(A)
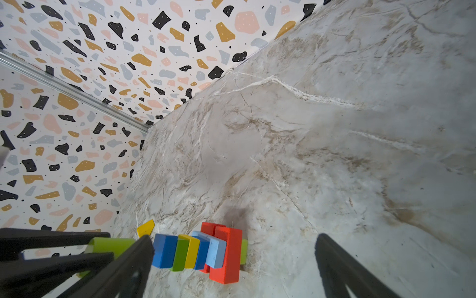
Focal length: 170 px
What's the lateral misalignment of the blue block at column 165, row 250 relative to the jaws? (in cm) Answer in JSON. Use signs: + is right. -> {"right_cm": -7.5}
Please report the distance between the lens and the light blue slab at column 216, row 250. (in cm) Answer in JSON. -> {"result_cm": 21.1}
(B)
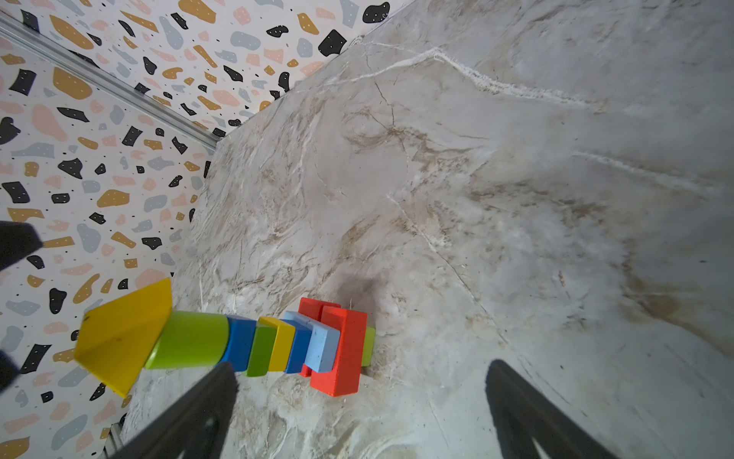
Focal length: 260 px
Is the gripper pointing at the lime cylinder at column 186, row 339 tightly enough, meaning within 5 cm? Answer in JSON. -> {"result": false}
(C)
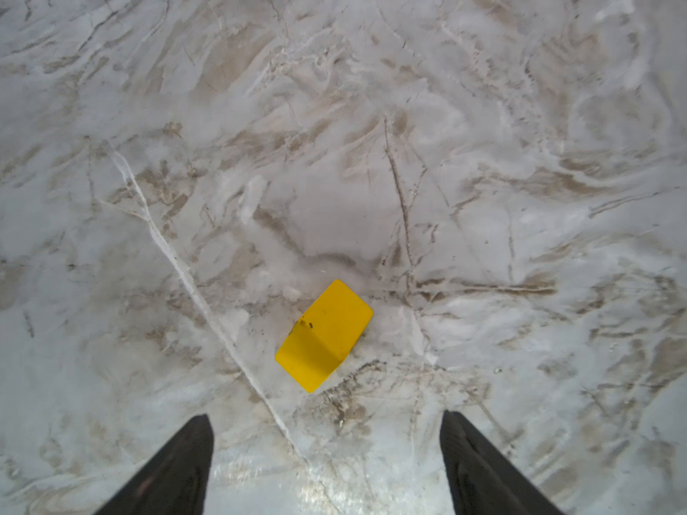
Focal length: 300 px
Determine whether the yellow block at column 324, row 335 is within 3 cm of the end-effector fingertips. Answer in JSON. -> {"result": false}
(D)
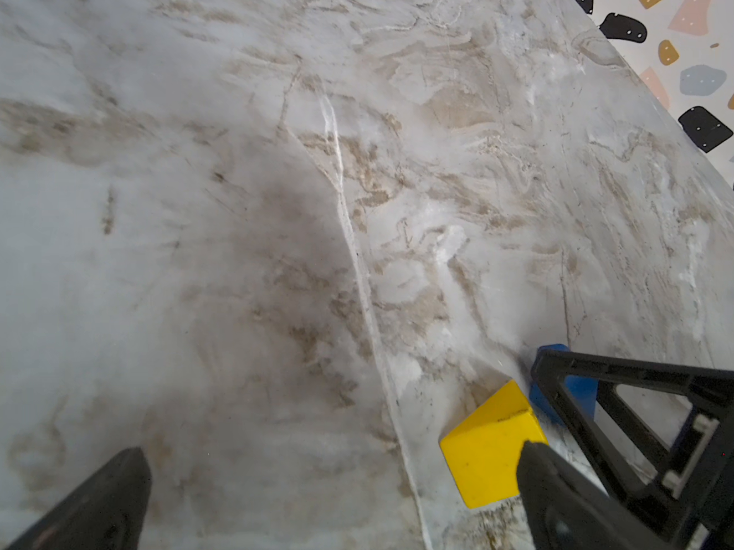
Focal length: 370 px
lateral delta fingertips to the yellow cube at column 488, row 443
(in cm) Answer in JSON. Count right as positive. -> {"right_cm": 6.6}
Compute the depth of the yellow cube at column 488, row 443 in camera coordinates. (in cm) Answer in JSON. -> {"result_cm": 16.0}
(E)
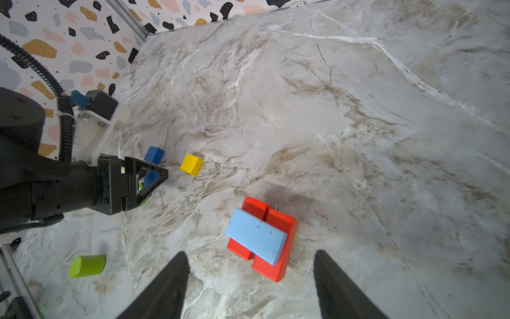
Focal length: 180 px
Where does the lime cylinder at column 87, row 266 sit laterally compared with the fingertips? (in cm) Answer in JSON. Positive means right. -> {"right_cm": -27.3}
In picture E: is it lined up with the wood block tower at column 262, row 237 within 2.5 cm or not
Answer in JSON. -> {"result": false}
